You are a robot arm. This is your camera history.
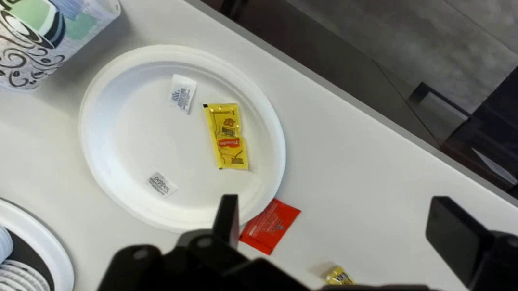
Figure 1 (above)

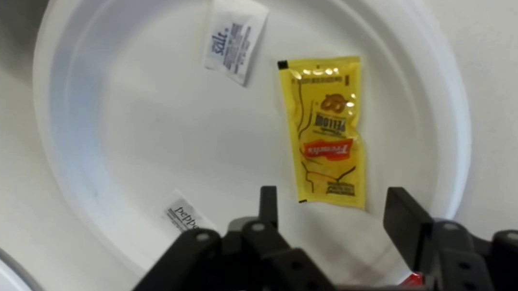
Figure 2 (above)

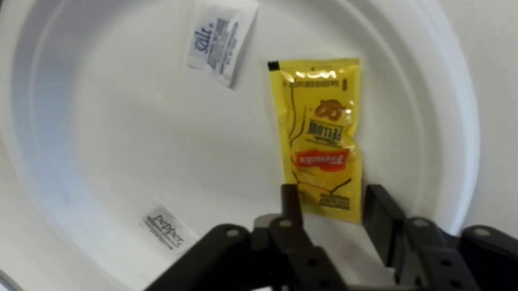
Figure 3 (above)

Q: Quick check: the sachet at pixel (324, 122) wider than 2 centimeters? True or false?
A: True.
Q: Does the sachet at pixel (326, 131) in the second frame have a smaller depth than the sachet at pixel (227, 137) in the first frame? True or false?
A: True.
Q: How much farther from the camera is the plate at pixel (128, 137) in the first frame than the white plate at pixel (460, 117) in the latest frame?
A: 27.1 centimeters.
